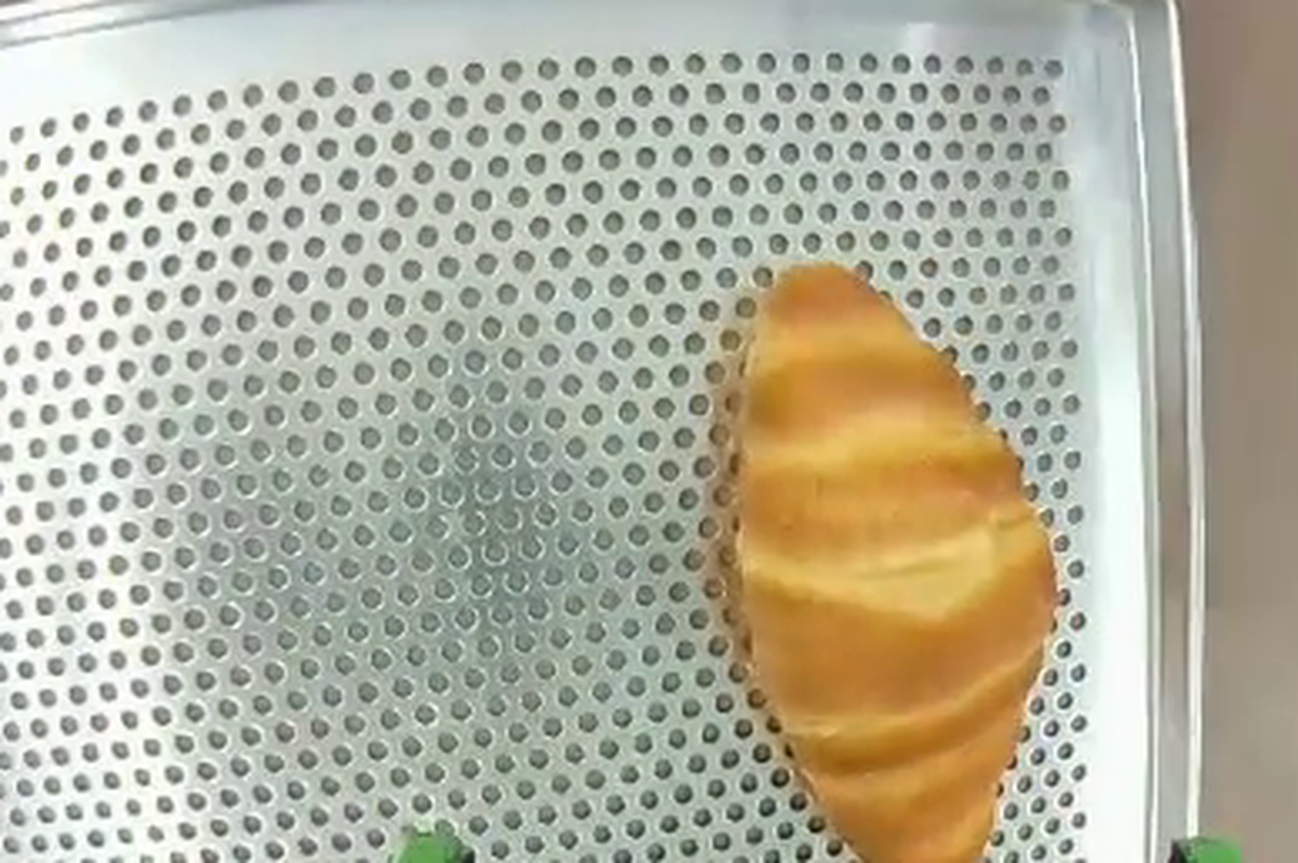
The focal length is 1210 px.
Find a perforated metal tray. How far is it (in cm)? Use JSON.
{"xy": [235, 342], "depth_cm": 23.8}
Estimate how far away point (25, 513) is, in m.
0.23
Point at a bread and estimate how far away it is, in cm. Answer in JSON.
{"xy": [898, 583], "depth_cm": 23.7}
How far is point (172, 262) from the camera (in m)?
0.23
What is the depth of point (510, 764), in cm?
26.9
